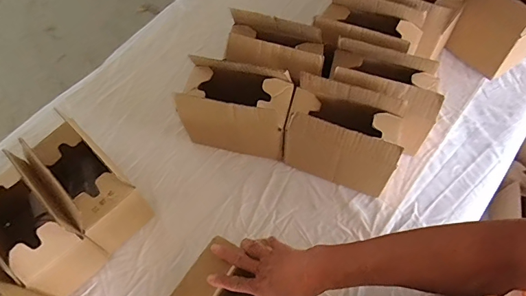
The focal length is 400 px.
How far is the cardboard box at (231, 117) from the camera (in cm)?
70.8
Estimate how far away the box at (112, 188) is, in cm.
63.5
